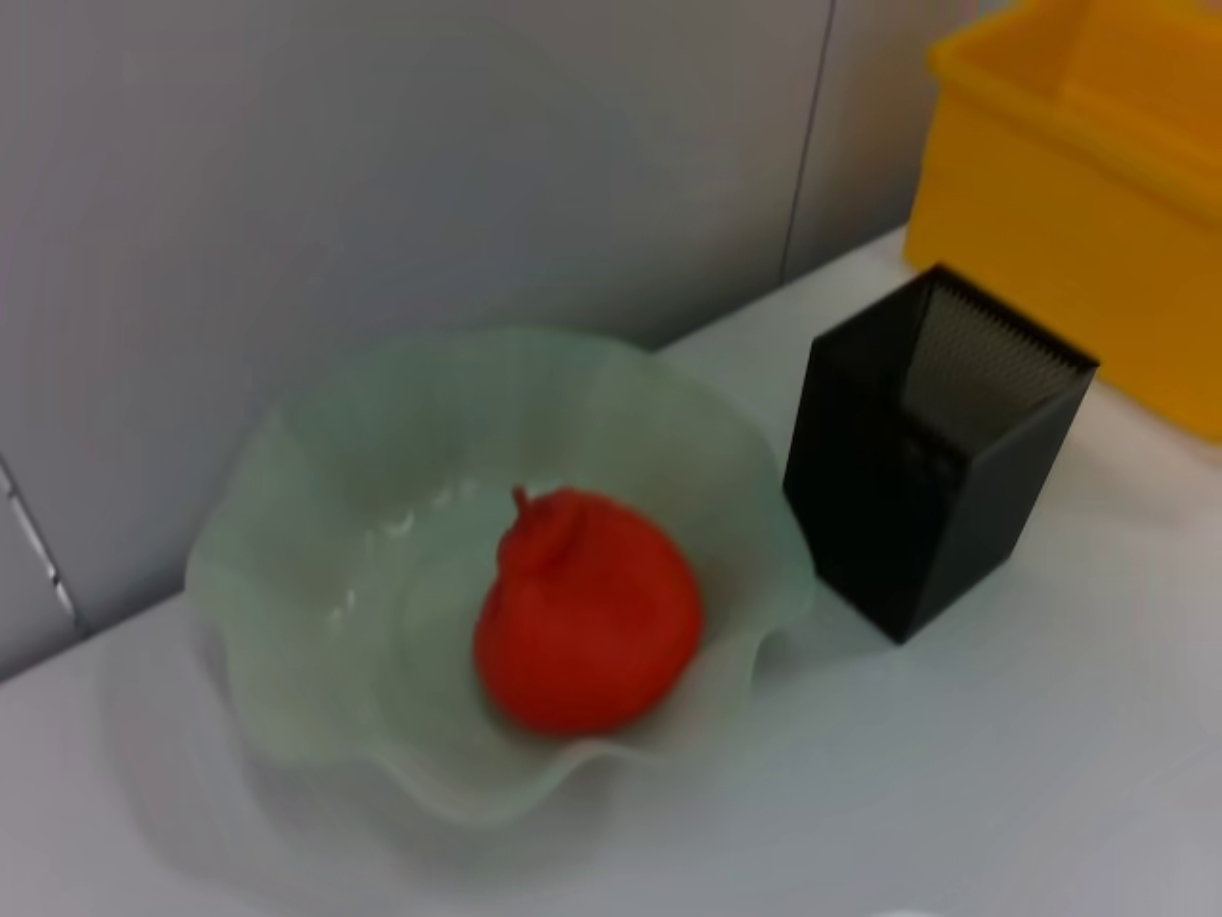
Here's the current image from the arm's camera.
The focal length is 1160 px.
### Which would take more copies to span the length of a table: the fruit plate at pixel (325,554) or the orange at pixel (583,612)?
The orange

### From a fixed spot the same distance from both, which of the fruit plate at pixel (325,554) or the orange at pixel (583,612) would need more zoom to fill the frame?
The orange

### Is the pen holder at pixel (927,449) most distant from the right or left edge of the photo?
Left

### Which way should the camera pan to bring the pen holder at pixel (927,449) to the centre of the view, left or right?
Right

